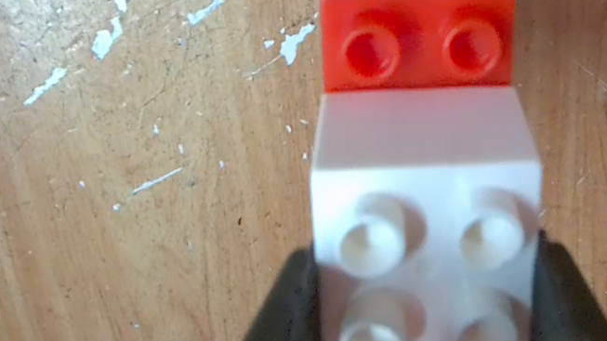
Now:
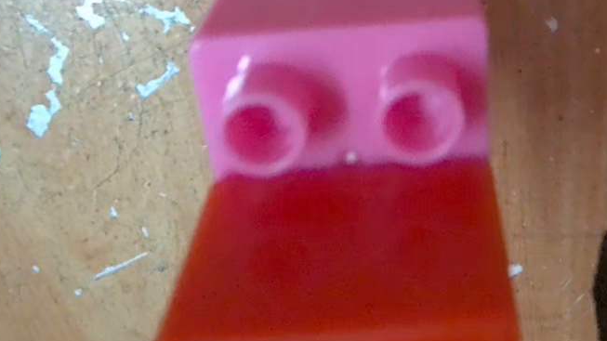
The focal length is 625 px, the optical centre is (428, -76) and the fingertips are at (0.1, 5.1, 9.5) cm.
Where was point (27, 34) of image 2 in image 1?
out of view
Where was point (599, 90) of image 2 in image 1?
[556, 25]
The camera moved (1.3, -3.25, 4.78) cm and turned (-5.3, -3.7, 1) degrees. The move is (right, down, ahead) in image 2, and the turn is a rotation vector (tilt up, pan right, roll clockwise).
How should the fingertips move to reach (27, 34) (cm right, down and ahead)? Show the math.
In image 1: out of view, so can't triangulate
Depth by eye: about 17.1 cm
Right of the camera: about -11.0 cm
Down from the camera: about 2.8 cm
From the fingertips = (right, down, depth) - fingertips = (-11.0, 2.8, 17.1) - (0.1, 5.1, 9.5) = (-11.1, -2.3, 7.6) cm
Between the fingers? no
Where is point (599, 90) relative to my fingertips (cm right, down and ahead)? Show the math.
In image 1: (556, 25)
Lens distortion: small
Corrected for the turn = (556, 25) rotated by (5.3, 3.7, -1) degrees = (598, -35)
Disparity in y = -35 - 90 = -125 px
Pixels from centre = -35 - (-76) = 41 px
Depth = (focal length * move down - pixels from centre * move ahead) / disparity = (625 * (-3.25) - 41 * 4.78) / (-125) = (-2031.25 - 195.98) / (-125) = -2227.23 / (-125) = 17.8 cm
Right of the camera: about 4.9 cm
Down from the camera: about 4.4 cm
From the fingertips = (right, down, depth) - fingertips = (4.9, 4.4, 17.8) - (0.1, 5.1, 9.5) = (4.8, -0.7, 8.3) cm
Between the fingers? no
